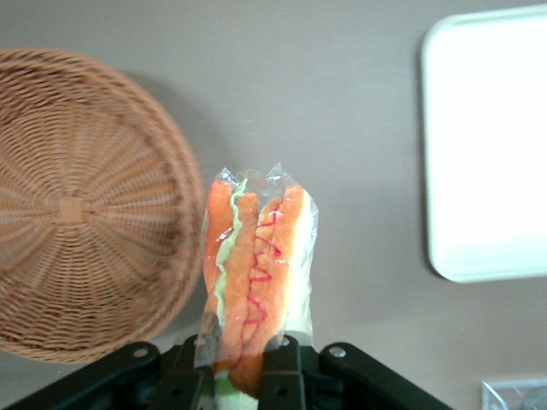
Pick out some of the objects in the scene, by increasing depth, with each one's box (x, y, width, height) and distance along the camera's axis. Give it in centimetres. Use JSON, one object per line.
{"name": "white plastic tray", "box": [422, 6, 125, 276], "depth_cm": 32.9}
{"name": "brown wicker basket", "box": [0, 50, 203, 313], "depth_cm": 33.6}

